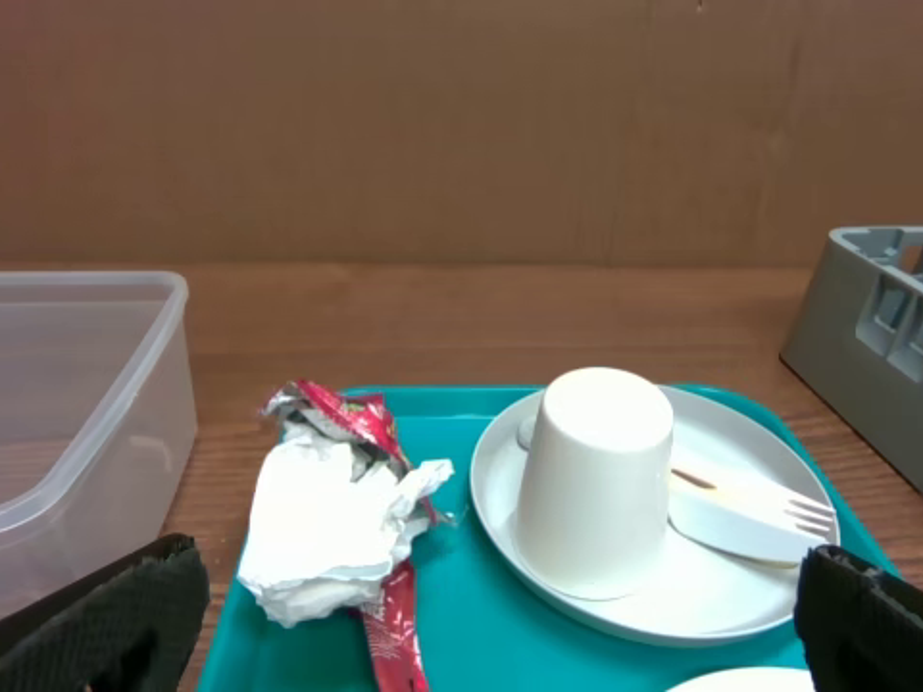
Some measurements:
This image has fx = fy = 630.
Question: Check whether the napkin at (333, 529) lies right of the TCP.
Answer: no

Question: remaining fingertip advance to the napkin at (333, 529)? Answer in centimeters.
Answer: 11.7 centimeters.

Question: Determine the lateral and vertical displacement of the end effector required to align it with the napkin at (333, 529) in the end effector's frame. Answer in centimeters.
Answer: 6.6 centimeters left, 9.9 centimeters down.

